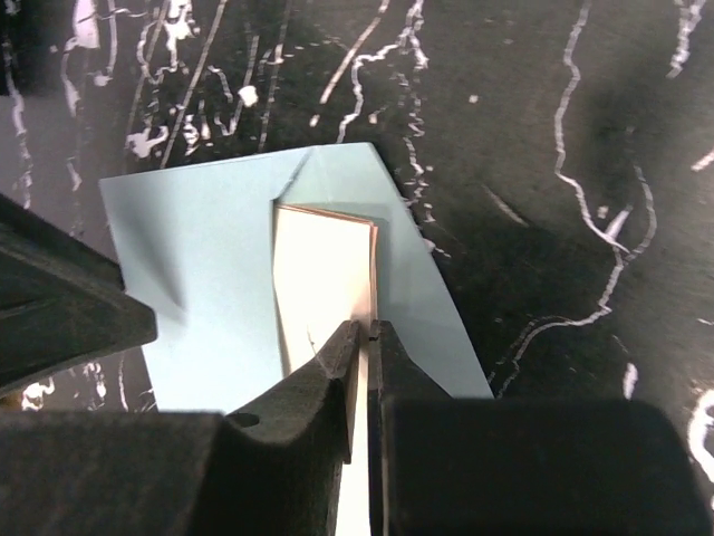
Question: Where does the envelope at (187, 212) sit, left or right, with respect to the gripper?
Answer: left

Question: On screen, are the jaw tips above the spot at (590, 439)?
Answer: yes

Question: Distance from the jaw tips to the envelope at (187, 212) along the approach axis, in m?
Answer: 0.050

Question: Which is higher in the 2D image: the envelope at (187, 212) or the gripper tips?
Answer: the envelope at (187, 212)

